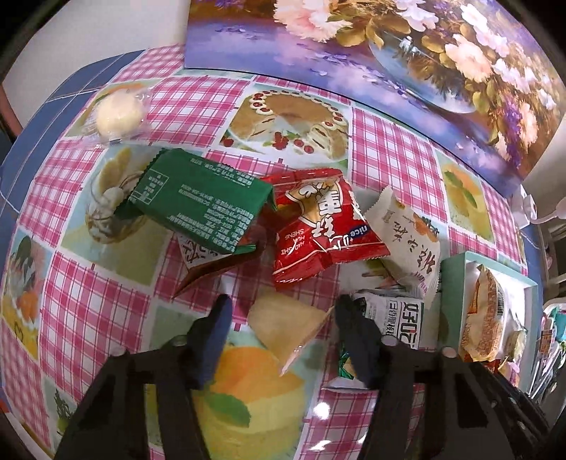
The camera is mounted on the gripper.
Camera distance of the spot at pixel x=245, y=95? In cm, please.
19.6 cm
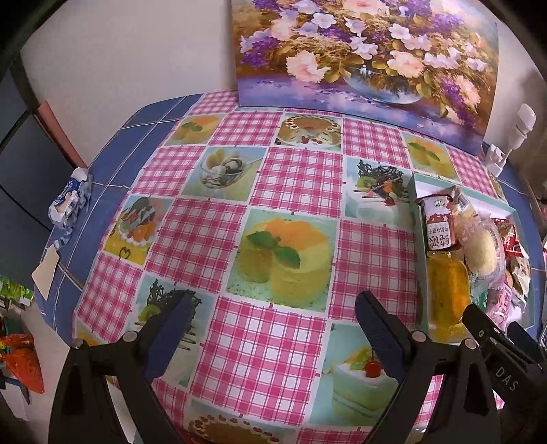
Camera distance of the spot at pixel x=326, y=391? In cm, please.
16.7 cm
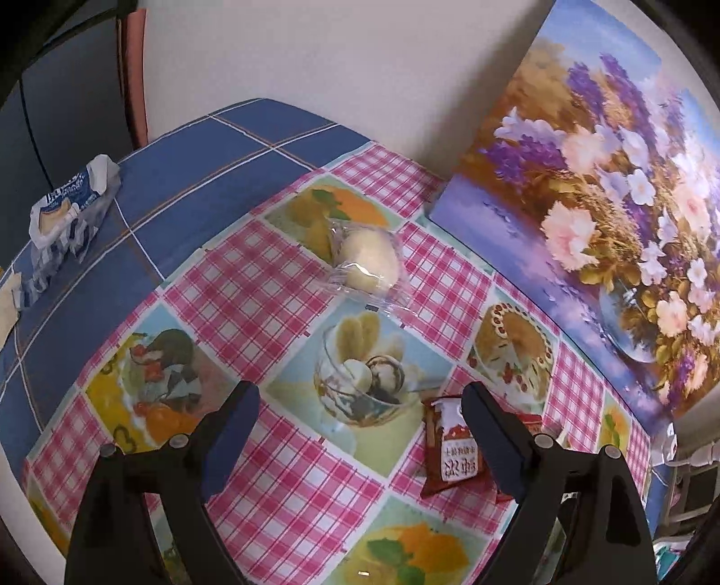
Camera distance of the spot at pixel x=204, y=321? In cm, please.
20.6 cm
